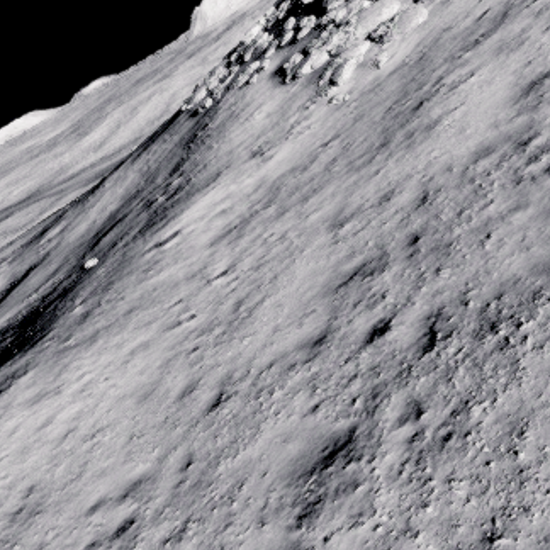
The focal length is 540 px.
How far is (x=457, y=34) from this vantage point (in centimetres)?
1637

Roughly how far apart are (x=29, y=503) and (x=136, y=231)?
1162 centimetres

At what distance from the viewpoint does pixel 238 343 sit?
11.1m

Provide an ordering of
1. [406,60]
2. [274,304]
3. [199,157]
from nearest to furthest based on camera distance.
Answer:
[274,304]
[406,60]
[199,157]

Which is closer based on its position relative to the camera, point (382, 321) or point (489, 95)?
point (382, 321)

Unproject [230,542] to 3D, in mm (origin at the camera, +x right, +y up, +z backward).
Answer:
(-648, -3802, -7203)

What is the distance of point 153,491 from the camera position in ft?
29.3

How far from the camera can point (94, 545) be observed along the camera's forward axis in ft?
28.2

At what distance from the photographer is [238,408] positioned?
31.0 feet

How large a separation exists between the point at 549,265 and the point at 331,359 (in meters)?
3.64

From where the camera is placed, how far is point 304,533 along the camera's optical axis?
263 inches

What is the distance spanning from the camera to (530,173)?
10034 millimetres

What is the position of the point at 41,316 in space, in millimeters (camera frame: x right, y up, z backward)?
(-8479, -1655, -20068)

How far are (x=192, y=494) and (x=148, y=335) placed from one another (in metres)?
5.69

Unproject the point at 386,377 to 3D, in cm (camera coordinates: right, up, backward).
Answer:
(170, -160, -810)

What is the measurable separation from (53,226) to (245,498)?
97.9 feet

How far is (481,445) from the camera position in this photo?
20.8 feet

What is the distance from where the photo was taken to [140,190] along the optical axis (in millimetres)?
26151

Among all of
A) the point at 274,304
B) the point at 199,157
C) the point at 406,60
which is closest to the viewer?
the point at 274,304

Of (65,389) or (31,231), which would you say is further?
(31,231)

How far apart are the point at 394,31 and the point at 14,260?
25.6 m

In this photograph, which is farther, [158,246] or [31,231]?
[31,231]

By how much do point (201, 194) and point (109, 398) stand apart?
356 inches
